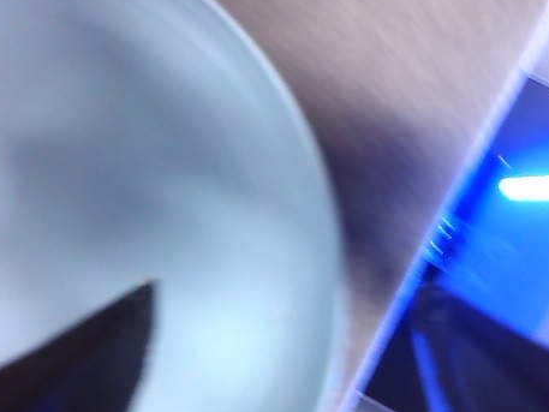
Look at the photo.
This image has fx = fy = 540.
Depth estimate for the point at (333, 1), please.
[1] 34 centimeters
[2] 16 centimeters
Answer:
2
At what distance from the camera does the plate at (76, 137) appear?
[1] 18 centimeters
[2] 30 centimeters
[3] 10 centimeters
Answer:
1
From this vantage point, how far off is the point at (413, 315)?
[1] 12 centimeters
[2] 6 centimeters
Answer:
1
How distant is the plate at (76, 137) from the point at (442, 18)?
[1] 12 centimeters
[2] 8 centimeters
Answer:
1
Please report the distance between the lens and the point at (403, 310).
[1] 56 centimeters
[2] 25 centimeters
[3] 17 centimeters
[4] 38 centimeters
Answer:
3
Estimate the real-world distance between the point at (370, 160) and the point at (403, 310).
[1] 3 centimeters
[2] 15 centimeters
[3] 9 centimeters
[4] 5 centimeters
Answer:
4
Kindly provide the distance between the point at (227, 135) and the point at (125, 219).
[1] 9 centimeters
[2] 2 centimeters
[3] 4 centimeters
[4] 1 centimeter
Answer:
3
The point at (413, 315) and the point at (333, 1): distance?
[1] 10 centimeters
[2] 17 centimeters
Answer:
1
